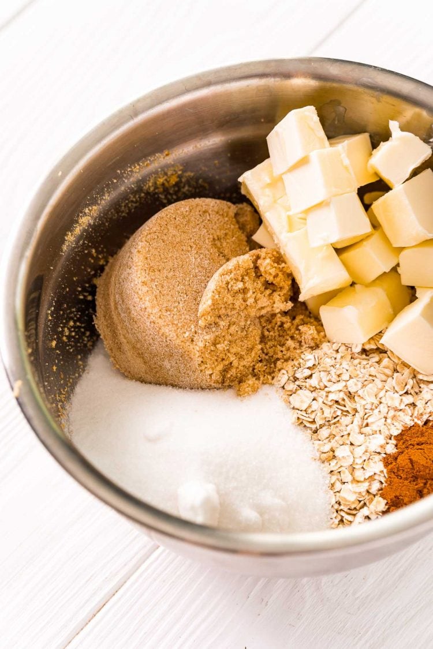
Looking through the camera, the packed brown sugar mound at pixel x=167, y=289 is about 38 cm away.
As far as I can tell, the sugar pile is 37 cm from the camera.
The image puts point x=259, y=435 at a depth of 37 cm.
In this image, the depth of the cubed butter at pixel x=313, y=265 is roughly 38 cm.
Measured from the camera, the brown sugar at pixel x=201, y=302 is 38 cm away.
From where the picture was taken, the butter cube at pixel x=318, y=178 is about 36 cm away.
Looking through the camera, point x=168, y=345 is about 37 cm away.
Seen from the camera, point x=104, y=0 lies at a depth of 45 cm.
